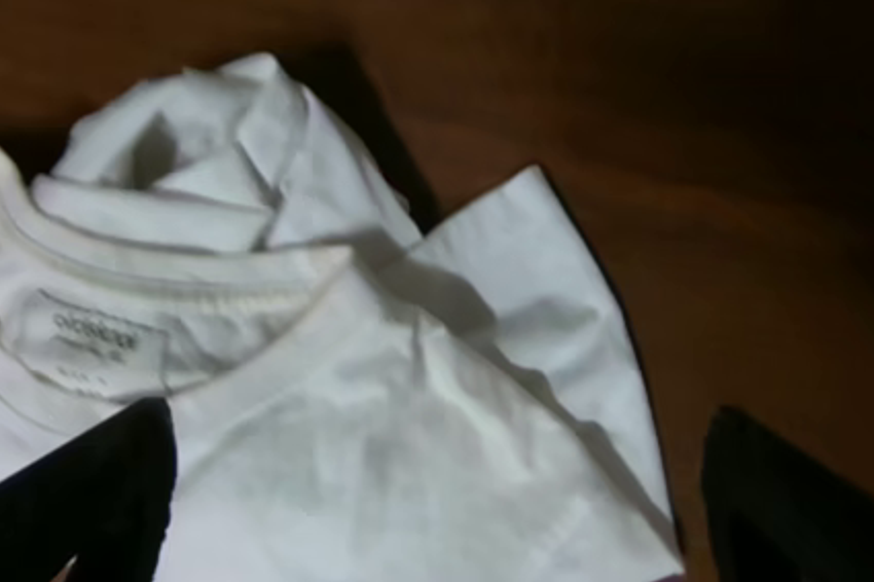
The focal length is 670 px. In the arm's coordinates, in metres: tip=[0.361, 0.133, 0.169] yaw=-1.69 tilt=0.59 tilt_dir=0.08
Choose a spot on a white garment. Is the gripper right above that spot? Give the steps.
White garment: pixel (383, 467)
Where the gripper would land: (495, 366)
Offset right in the picture ≈ -0.043 m
Offset up in the picture ≈ -0.038 m
Picture right, in the arm's axes = (cos(yaw), sin(yaw)) = (cos(-1.69), sin(-1.69)) = (-0.119, -0.993)
Picture up, in the arm's axes = (-sin(yaw), cos(yaw)) = (0.993, -0.119)
Move = offset right × picture right + offset up × picture up = -0.043 × (-0.119, -0.993) + (-0.038) × (0.993, -0.119) = (-0.033, 0.047) m
New position = tip + move = (0.361, 0.133) + (-0.033, 0.047) = (0.328, 0.180) m
Length of the move = √((-0.033)² + 0.047²) = 0.057 m
Lined up (within 0.02 m)? 0.057 ≥ 0.02, so no
